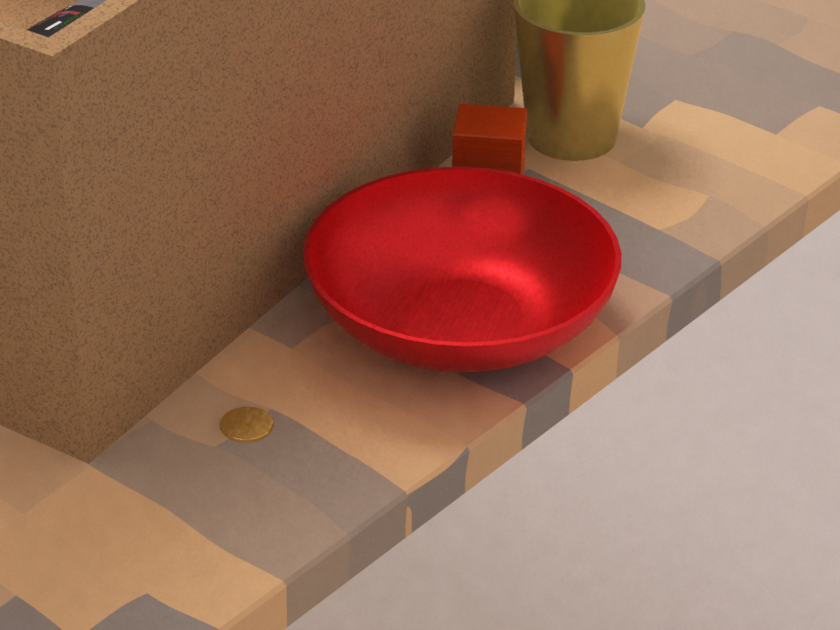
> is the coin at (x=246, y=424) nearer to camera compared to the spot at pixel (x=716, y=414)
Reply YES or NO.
YES.
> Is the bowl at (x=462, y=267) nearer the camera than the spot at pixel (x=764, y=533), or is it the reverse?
The bowl at (x=462, y=267).
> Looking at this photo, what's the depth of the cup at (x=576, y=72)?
1.31 m.
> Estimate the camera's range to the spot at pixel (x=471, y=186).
1.26 m.
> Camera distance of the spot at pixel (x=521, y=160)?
1.29 m.
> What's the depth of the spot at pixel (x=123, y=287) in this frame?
1.10 m.
